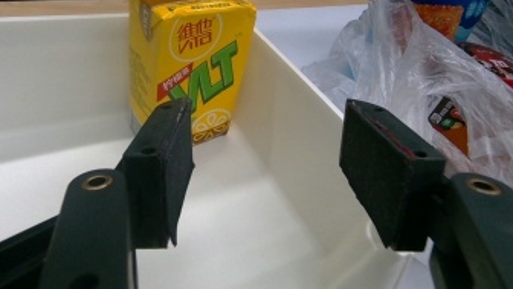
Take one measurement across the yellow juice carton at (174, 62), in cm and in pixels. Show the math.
Real span ≈ 7.2 cm
Endpoints: (130, 62), (246, 62)
Apparent span = 246 - 130 = 116 px
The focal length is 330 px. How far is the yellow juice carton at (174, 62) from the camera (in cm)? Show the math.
Depth = focal length * real span / apparent span = 330 * 7.2 / 116 = 20.5 cm
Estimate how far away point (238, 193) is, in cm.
21.9
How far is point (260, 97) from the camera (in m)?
0.230
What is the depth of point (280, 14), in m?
0.465
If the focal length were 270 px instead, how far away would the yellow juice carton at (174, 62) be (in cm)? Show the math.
Depth = focal length * real span / apparent span = 270 * 7.2 / 116 = 16.8 cm
